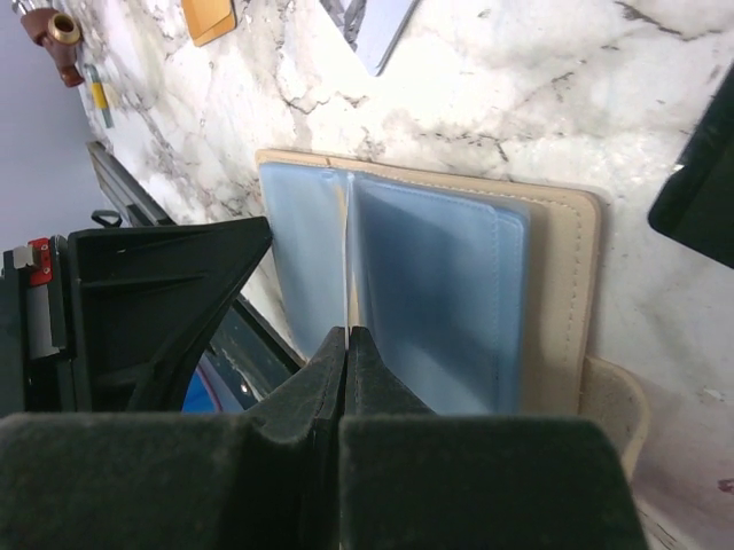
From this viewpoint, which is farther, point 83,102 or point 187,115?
point 83,102

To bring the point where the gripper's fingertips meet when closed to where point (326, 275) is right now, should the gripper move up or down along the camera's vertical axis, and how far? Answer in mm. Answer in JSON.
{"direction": "up", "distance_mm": 20}

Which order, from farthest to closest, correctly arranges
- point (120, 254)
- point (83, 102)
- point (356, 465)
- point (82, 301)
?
point (83, 102), point (120, 254), point (82, 301), point (356, 465)

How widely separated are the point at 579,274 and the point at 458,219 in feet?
0.111

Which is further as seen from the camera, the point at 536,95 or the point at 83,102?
the point at 83,102

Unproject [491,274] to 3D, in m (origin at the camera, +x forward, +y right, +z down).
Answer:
(0.115, 0.031, -0.001)

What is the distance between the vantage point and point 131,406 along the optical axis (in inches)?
6.45

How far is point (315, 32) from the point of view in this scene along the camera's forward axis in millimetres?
152

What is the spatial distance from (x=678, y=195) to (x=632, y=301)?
0.026 meters

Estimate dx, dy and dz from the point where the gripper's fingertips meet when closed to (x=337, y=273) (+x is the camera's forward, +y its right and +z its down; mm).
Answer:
(33, -7, -21)

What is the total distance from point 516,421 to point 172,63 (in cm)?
30.3

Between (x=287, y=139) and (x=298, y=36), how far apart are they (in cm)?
4.3

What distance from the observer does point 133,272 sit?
19.3cm

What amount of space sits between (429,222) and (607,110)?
54mm

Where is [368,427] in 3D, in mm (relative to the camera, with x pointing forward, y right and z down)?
(33, 0, 11)

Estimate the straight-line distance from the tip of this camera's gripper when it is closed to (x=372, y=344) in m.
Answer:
0.027

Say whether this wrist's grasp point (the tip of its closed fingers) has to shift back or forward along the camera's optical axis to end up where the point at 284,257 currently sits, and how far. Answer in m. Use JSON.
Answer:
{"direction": "forward", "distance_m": 0.064}

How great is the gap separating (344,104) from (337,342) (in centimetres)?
8.2

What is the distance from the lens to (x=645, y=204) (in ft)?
0.293

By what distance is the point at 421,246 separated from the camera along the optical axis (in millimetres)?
136

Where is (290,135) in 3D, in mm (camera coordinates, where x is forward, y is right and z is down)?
(189, -33, -60)

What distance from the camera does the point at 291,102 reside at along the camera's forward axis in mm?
179

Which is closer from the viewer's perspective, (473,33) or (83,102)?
(473,33)

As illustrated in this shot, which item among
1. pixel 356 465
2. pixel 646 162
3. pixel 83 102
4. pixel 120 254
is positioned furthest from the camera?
pixel 83 102

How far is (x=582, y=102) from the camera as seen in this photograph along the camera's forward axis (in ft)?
0.303

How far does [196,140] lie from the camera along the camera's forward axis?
281 mm

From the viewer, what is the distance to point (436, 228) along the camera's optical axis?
0.420 ft
